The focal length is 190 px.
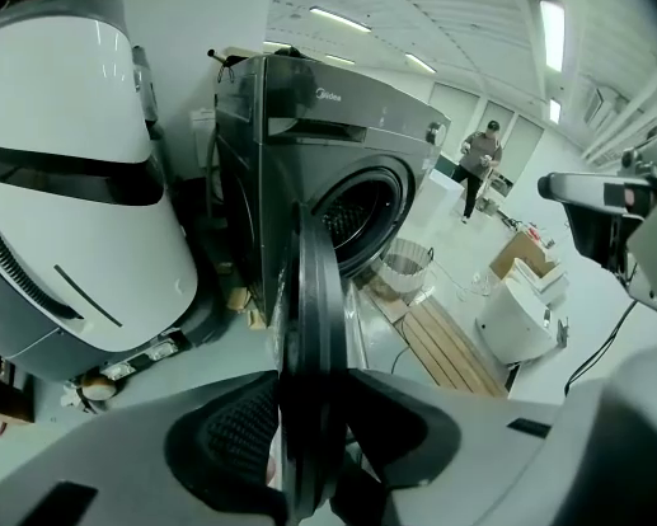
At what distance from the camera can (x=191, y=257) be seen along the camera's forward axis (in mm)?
634

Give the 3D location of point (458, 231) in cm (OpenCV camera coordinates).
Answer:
(214.9, -53.7, 291.7)

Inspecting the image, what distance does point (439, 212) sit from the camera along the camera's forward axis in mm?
2528

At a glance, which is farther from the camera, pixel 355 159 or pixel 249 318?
pixel 249 318

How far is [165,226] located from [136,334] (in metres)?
0.342

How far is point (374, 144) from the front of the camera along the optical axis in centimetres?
40.6

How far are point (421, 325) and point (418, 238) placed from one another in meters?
1.498

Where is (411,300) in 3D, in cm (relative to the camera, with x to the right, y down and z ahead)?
(57.9, 25.5, 128.7)

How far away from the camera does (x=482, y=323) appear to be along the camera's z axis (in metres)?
1.553

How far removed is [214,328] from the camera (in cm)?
70.1

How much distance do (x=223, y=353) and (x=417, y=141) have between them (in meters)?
1.072

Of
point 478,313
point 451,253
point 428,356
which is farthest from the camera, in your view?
point 451,253

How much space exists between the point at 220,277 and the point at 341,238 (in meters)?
0.675

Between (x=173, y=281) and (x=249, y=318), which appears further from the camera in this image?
(x=249, y=318)

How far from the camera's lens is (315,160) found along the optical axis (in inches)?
14.61

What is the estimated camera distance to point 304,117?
29.4 centimetres

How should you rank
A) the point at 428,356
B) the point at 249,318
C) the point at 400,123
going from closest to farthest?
the point at 400,123
the point at 249,318
the point at 428,356

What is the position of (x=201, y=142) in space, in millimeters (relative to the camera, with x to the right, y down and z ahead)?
(-774, -774, 960)

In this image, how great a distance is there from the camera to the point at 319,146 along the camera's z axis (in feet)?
1.152

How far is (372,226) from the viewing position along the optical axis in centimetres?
80.7

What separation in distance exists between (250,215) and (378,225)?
0.523 metres

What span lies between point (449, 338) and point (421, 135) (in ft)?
4.281
